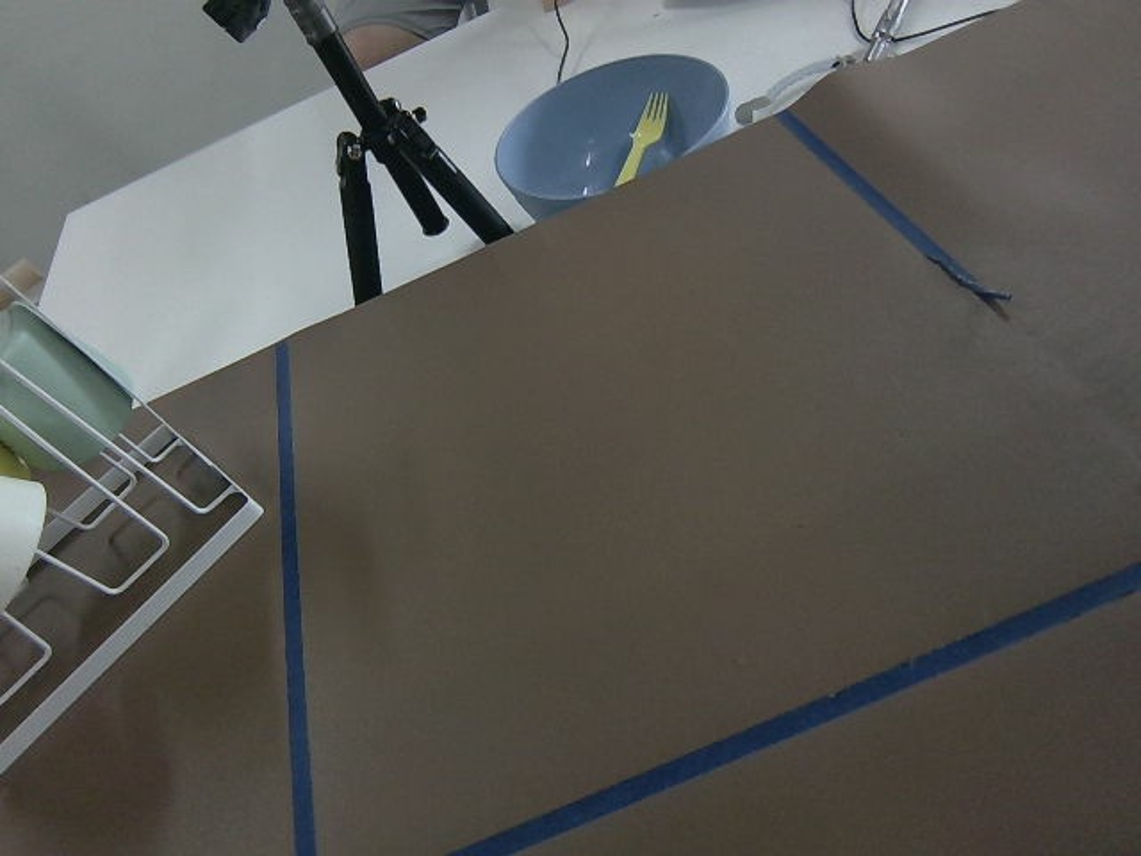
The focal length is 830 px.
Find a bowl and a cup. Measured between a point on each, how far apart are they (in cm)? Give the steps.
Bowl: pixel (560, 152), depth ~ 72.2 cm
Cup: pixel (22, 498), depth ~ 41.0 cm
Offset in the image plane ~ 38.2 cm
Depth offset = 72.2 - 41.0 = 31.2 cm
Straight-line distance = sqrt(offset in the image plane**2 + depth offset**2) = sqrt(38.2**2 + 31.2**2) = 49.3 cm
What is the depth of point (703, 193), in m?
0.552
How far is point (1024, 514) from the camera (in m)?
0.350
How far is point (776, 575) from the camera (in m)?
0.369
